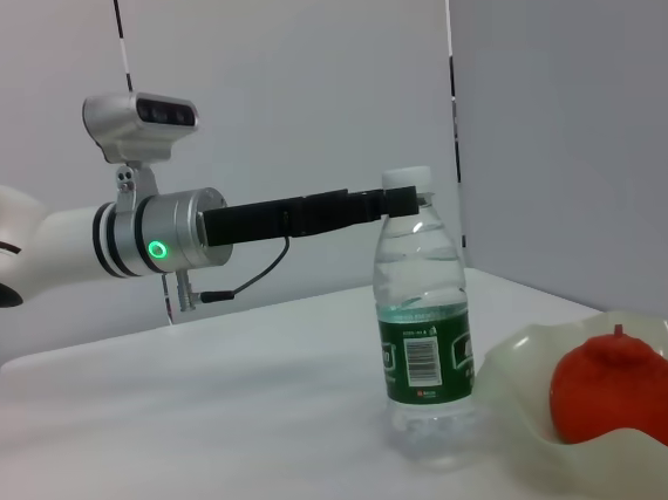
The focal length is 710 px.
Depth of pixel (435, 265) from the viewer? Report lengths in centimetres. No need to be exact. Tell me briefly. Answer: The distance from the camera to pixel (435, 265) is 44 cm.
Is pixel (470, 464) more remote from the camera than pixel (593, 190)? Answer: No
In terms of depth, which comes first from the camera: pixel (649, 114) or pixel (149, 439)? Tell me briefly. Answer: Out of pixel (649, 114) and pixel (149, 439), closest to the camera is pixel (149, 439).
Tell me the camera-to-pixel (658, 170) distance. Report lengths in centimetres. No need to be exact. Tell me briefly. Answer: Pixel (658, 170) has a depth from the camera of 64 cm.
